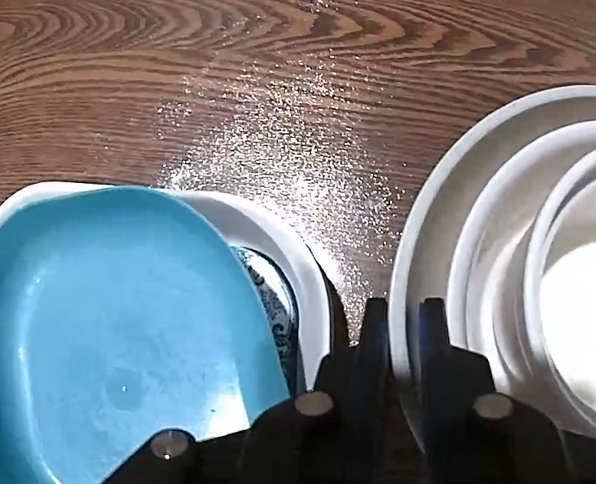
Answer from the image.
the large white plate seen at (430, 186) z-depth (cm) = 11.5
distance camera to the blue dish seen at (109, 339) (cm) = 16.1
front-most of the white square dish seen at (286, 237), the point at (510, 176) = point at (510, 176)
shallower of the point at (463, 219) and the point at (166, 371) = point at (463, 219)
